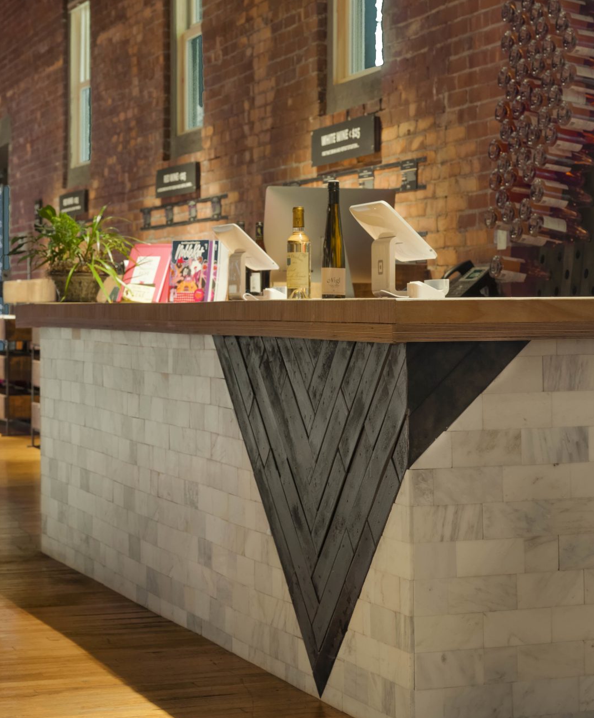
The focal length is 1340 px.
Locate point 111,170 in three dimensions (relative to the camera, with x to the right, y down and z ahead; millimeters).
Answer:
(-1568, -1599, 11369)

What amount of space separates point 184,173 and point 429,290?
6.33 metres

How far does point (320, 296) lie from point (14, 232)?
1058cm

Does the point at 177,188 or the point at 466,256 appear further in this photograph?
the point at 177,188

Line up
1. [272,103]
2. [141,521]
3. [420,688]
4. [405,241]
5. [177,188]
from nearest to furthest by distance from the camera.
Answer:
1. [420,688]
2. [405,241]
3. [141,521]
4. [272,103]
5. [177,188]

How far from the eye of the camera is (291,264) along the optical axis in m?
3.81

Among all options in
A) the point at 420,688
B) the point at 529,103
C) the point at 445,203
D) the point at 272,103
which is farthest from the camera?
the point at 272,103

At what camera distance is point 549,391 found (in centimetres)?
289

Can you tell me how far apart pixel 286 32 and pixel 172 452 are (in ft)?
14.7

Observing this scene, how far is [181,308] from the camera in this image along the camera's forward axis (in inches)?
154

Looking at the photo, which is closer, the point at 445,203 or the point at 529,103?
the point at 529,103

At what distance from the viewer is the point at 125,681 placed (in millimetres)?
3462

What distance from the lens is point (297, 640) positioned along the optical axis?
333cm

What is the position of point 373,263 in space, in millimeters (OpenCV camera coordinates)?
(202, -252, 3497)

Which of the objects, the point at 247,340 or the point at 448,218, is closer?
the point at 247,340

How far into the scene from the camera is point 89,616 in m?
4.27

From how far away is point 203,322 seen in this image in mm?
3746

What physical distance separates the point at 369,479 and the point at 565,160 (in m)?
2.59

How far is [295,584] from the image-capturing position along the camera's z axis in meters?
3.32

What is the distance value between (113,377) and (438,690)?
2.20 meters

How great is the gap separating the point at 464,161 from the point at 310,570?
10.6ft

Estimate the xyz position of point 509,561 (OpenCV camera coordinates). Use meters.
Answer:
(0.46, 0.44, 2.86)

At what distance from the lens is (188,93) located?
32.8ft
